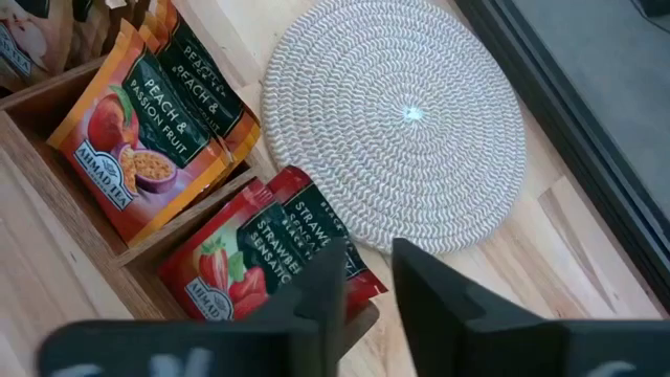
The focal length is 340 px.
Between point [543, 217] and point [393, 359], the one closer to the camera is point [393, 359].
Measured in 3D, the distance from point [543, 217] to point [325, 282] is 24 cm.
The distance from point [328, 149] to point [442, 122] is 9 cm.
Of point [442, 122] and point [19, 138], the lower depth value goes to point [19, 138].
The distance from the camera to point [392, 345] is 20 cm.
